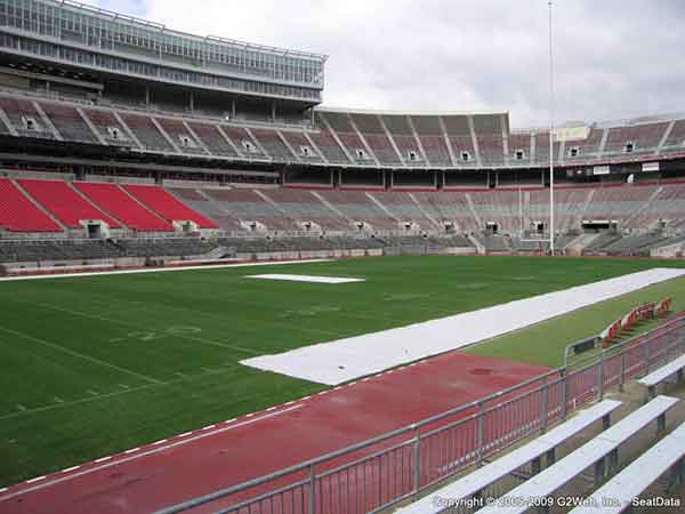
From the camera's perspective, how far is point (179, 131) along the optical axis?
66.4 meters

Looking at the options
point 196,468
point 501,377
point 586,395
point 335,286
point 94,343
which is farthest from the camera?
point 335,286

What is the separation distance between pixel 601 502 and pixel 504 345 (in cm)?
1033

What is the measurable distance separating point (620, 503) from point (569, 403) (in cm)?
492

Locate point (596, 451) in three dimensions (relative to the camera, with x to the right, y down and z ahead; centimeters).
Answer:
(284, 217, 631)

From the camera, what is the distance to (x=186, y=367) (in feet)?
43.9

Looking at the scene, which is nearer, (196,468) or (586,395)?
(196,468)

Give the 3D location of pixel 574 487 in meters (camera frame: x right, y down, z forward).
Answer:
(2.75, 2.73, 6.70)

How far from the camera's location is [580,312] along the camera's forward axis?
67.3ft

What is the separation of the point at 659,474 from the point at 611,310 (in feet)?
55.4

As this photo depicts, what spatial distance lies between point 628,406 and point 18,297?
25954mm

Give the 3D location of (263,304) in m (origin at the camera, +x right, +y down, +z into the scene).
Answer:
(-3.30, 1.97, 23.52)

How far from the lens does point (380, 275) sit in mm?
36375

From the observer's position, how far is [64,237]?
46.4 meters

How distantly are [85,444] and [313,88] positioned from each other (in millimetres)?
73086

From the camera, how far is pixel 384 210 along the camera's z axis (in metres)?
74.5

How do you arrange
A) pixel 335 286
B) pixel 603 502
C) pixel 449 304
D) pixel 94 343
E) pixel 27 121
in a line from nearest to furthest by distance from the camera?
1. pixel 603 502
2. pixel 94 343
3. pixel 449 304
4. pixel 335 286
5. pixel 27 121

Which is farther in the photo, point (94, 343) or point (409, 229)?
point (409, 229)

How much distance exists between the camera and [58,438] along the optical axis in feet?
29.9

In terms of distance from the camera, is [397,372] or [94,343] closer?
[397,372]

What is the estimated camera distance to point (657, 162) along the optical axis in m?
69.8

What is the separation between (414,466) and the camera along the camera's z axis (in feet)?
21.6

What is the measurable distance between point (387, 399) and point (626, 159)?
2819 inches
